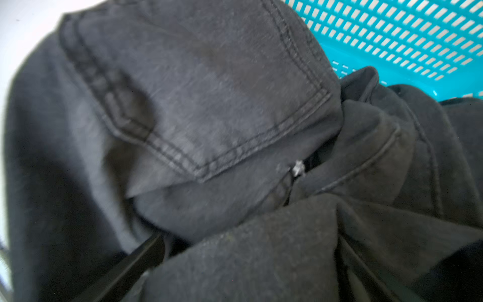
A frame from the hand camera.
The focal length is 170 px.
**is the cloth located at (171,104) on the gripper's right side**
No.

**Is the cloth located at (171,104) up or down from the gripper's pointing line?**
To aim directly at the cloth located at (171,104), the end effector must shift, in its own frame, up.

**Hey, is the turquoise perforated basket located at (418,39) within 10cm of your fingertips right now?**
No.

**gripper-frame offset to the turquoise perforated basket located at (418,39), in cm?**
Move the gripper 20.3cm right, 10.4cm up and 16.3cm forward.

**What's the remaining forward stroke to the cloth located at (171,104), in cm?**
Roughly 2.8cm ahead of the tips.

